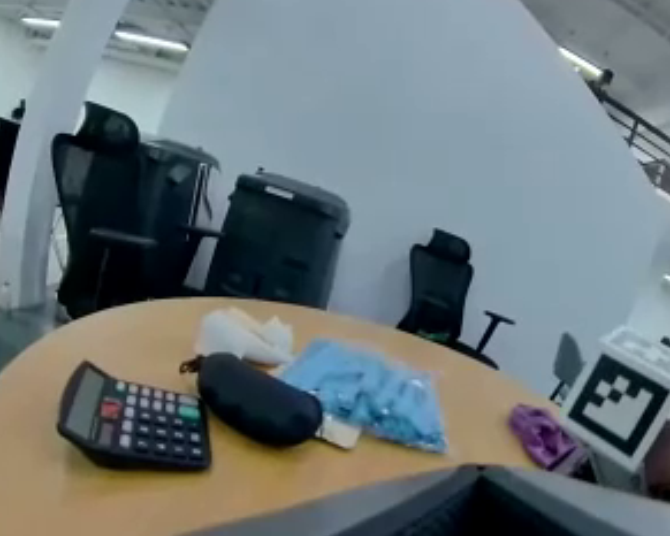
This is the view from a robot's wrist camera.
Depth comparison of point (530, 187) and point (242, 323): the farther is point (530, 187).
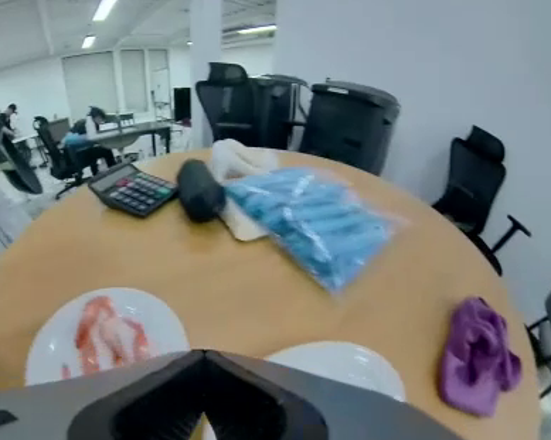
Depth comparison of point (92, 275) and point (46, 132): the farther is point (46, 132).
